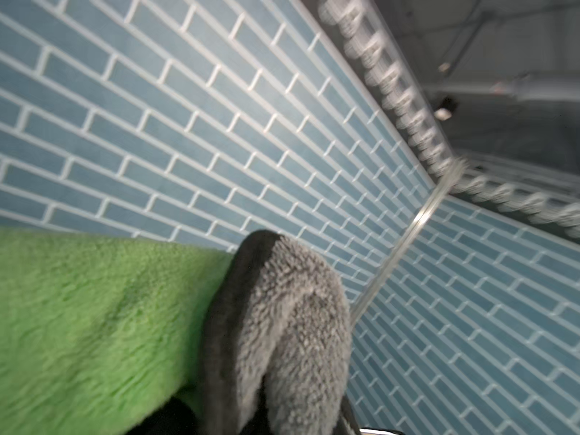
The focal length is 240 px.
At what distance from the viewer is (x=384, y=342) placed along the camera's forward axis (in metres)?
0.788

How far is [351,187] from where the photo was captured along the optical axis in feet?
2.192

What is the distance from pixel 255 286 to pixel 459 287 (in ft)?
2.720

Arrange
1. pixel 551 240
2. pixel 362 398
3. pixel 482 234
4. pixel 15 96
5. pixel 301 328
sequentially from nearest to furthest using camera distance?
pixel 301 328 < pixel 15 96 < pixel 551 240 < pixel 482 234 < pixel 362 398

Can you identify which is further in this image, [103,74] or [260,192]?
[260,192]

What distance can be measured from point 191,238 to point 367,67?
0.513 metres

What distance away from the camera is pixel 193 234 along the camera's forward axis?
1.742 ft

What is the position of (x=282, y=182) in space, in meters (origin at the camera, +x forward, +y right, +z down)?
(0.569, -0.015, -0.074)

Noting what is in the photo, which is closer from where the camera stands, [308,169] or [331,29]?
[331,29]

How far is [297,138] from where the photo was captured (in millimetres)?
535

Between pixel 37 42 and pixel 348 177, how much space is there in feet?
1.883

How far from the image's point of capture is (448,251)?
0.741 metres

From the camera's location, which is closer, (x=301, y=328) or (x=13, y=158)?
(x=301, y=328)

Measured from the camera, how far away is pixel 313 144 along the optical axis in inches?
22.07

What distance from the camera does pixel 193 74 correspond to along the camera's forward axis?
401 mm

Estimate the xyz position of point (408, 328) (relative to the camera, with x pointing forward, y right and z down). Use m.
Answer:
(0.748, 0.382, 0.335)

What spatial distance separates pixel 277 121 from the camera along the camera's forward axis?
499mm

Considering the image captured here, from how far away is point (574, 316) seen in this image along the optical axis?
1.664 ft

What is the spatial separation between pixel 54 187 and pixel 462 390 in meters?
0.961

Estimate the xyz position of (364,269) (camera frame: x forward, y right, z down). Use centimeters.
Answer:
(87.5, 27.4, 18.3)

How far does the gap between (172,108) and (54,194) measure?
0.702ft

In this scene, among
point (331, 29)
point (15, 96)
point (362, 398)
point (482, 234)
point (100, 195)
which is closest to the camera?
point (15, 96)

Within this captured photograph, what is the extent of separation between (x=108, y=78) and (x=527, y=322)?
3.129 feet
